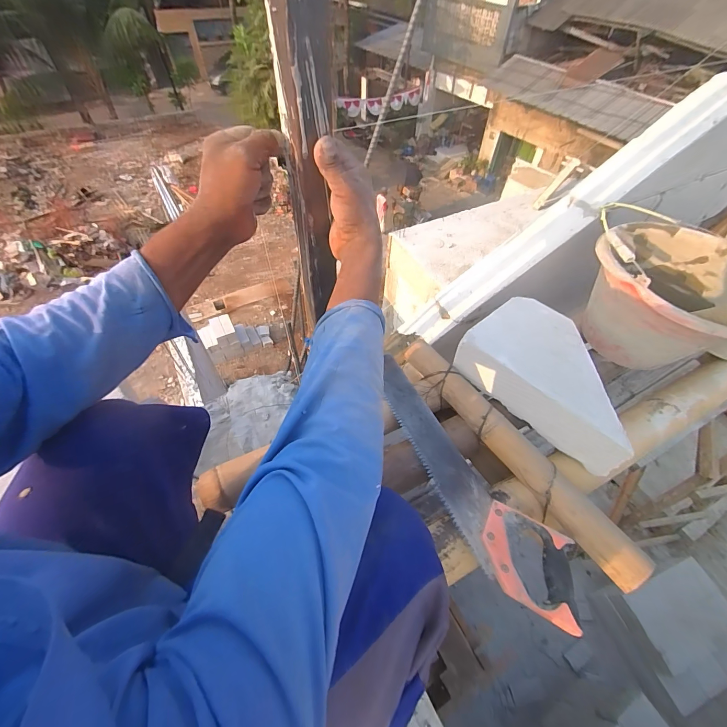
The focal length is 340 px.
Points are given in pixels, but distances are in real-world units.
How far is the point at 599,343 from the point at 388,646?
0.71 meters

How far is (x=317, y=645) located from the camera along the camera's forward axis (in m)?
0.18

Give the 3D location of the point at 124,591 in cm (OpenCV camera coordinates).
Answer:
(-15.9, 15.1, 22.9)

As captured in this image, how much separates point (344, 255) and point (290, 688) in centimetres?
34.2

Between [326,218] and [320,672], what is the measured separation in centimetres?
39.3

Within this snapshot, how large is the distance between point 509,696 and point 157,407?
8.219 ft

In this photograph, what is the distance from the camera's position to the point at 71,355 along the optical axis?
0.30 metres

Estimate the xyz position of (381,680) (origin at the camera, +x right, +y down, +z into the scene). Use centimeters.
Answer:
(1.6, 28.8, 31.2)

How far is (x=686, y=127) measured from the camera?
74.6 centimetres

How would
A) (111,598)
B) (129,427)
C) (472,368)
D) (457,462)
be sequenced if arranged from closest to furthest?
(111,598) < (129,427) < (457,462) < (472,368)

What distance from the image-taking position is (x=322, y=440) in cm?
26.1

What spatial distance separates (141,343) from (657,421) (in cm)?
84.7

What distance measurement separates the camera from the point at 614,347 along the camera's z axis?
0.72 meters

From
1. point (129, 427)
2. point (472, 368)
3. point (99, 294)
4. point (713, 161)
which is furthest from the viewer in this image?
point (713, 161)

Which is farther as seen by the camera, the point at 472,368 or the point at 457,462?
the point at 472,368

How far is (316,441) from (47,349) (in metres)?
0.25

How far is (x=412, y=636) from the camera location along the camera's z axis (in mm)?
325

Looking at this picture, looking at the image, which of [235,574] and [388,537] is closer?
[235,574]

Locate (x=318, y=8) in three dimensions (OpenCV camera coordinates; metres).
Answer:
(-0.034, -0.264, 0.256)

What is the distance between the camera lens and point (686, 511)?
2.05m

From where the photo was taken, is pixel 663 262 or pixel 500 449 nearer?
pixel 500 449

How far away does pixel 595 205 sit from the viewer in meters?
0.78

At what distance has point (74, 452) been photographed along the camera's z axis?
1.111ft
